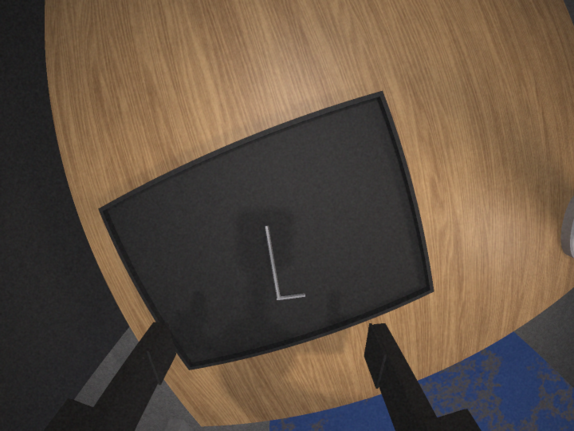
i need the depth for the spot at (x=181, y=13)
17.6 cm.
i need the depth for the hex key located at (x=274, y=269)
22.0 cm.
i need the depth for the spot at (x=93, y=31)
17.3 cm.
i need the depth for the tray located at (x=314, y=220)
21.4 cm.
i need the depth for the spot at (x=559, y=255)
23.4 cm.
